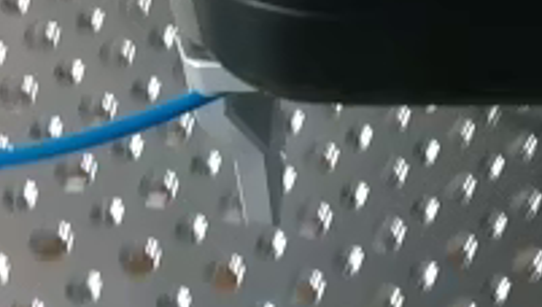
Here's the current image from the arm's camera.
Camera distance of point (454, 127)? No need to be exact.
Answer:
~24 centimeters.
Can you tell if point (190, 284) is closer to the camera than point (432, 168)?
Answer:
Yes.
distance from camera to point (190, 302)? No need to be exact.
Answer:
~19 centimeters.
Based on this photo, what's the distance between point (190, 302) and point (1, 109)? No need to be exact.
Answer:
~7 centimeters.
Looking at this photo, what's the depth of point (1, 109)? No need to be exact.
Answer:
~21 centimeters.
